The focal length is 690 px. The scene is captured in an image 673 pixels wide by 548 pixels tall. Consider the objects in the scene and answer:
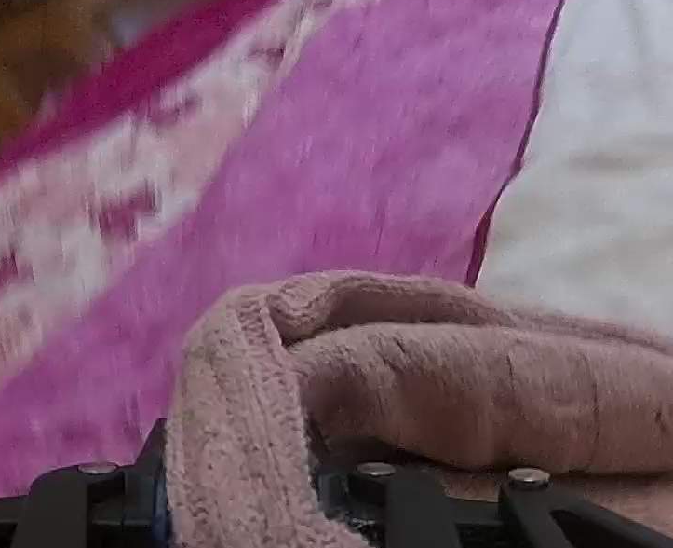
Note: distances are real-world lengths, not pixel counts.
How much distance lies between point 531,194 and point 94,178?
0.562 metres

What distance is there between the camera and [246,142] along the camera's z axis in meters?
0.747

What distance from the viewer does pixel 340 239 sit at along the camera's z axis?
544 mm

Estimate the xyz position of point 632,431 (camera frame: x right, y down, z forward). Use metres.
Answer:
(0.084, 0.043, 0.179)

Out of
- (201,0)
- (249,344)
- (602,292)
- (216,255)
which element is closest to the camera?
(249,344)

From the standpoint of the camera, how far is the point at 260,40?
3.705 feet

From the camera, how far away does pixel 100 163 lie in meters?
0.845

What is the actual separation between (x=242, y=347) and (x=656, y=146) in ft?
1.361

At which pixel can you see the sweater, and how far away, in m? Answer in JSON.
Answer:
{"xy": [268, 435], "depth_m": 0.110}

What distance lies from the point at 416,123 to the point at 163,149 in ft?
1.171

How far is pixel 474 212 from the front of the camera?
0.480 m

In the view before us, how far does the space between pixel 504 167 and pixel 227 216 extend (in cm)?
24.5

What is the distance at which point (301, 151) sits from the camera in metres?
0.681

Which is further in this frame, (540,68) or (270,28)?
(270,28)

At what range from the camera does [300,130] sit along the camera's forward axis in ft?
2.375

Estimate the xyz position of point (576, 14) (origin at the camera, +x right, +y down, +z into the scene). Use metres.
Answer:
(0.276, -0.286, 0.710)

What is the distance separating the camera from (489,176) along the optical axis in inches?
20.18
